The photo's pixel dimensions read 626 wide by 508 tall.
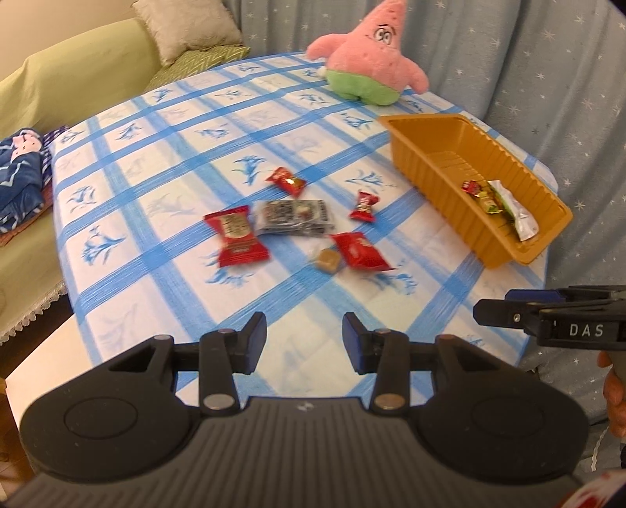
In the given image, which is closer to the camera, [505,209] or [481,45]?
[505,209]

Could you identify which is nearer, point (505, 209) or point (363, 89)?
point (505, 209)

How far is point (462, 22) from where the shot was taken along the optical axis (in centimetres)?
49.6

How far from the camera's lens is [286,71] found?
2.083 feet

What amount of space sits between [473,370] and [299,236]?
0.840 ft

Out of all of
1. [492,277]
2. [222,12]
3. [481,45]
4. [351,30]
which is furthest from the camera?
[222,12]

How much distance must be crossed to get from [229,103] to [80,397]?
22.17 inches

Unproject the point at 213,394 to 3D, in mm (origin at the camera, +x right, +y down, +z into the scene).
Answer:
(-22, 36, 62)

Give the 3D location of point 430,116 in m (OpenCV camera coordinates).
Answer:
(0.205, -0.213, 0.409)

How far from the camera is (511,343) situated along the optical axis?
9.84 inches

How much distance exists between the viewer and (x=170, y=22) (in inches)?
35.06

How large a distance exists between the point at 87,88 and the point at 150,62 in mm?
322

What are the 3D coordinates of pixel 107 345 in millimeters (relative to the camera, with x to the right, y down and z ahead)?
(-183, 92, 215)

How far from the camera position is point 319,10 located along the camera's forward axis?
2.607 feet

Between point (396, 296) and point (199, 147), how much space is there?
0.345 m

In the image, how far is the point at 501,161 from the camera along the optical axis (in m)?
0.392

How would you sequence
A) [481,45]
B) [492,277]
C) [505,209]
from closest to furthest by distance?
1. [492,277]
2. [505,209]
3. [481,45]

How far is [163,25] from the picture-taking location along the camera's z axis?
88.6 cm

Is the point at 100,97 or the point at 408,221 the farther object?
the point at 100,97

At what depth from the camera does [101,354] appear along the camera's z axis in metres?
0.210

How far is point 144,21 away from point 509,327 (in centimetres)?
158.4

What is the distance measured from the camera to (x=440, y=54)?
64.7 cm

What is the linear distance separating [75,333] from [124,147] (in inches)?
17.94
